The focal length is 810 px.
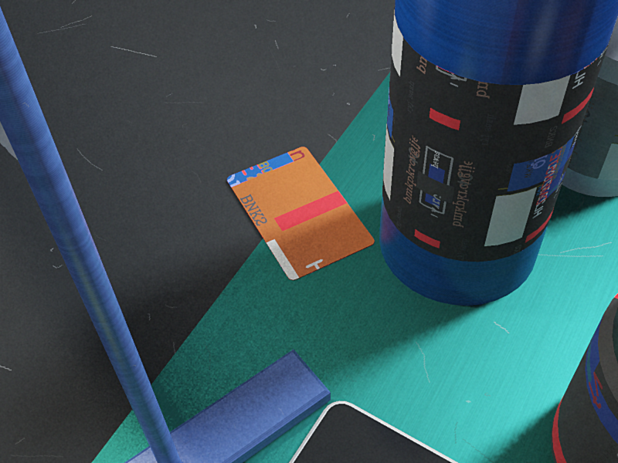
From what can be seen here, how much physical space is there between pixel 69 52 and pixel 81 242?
0.38 meters

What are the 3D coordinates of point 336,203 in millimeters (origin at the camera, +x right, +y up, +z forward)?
(16, 16, 473)

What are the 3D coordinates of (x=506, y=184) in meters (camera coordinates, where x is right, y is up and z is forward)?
(0.086, 0.020, 0.352)

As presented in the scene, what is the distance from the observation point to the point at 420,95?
33.1cm

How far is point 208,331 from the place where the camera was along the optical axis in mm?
423

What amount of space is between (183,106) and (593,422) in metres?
0.33

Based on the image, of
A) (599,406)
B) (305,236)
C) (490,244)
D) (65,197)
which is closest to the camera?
(65,197)

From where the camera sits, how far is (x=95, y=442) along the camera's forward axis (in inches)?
15.30

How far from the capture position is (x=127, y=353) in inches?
10.93

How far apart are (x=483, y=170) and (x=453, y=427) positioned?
0.418 ft

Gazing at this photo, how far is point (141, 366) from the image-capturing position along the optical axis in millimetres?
292

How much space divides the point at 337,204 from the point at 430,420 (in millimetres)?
142

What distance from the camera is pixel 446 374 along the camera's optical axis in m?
0.40

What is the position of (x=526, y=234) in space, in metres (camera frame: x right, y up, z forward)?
(0.105, -0.002, 0.389)

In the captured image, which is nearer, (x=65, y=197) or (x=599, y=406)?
(x=65, y=197)

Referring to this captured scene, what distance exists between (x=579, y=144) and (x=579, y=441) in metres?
0.18

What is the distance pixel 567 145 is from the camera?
0.35 metres

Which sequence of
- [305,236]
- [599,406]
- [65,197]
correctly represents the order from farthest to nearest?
[305,236], [599,406], [65,197]

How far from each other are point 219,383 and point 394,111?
16.0 centimetres

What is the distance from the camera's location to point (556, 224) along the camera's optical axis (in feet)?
1.51

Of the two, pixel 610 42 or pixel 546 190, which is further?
pixel 610 42

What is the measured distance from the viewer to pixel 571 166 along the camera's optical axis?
1.519ft

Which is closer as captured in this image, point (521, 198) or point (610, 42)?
point (521, 198)
